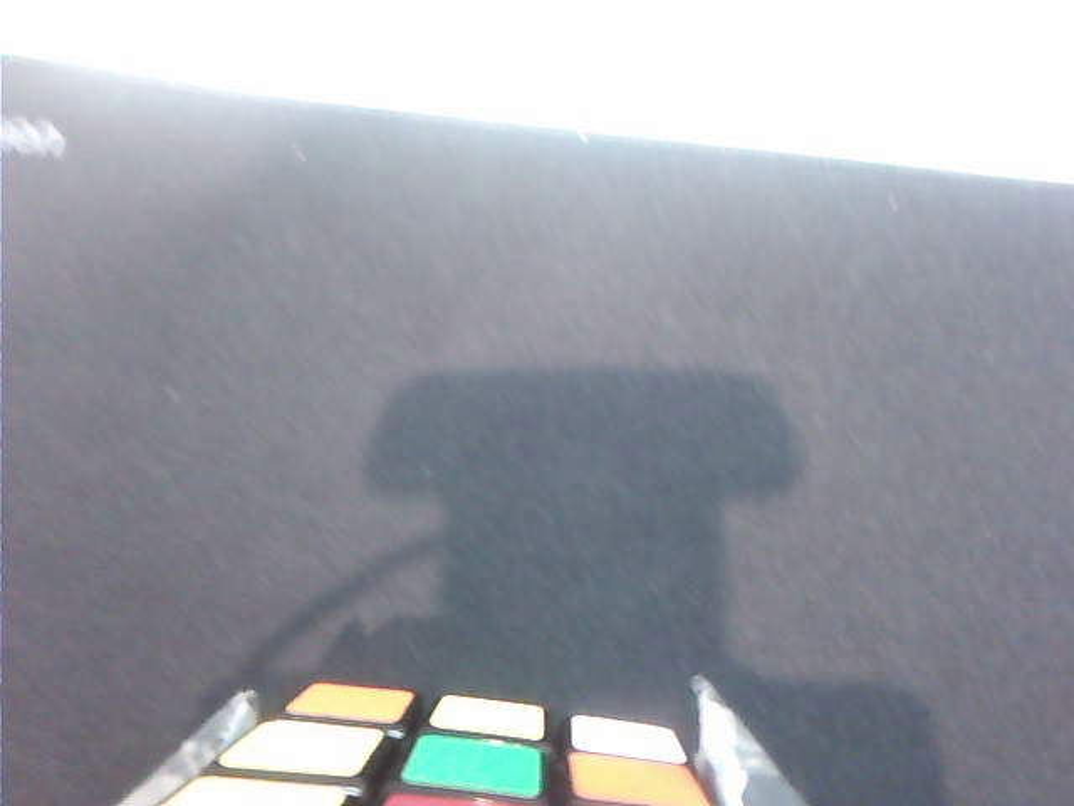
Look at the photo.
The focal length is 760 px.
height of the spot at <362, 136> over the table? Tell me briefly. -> It's 0.0 centimeters up.
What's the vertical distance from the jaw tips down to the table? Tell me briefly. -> The tips are 5.2 centimeters up.
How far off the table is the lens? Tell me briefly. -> It's 15.3 centimeters up.
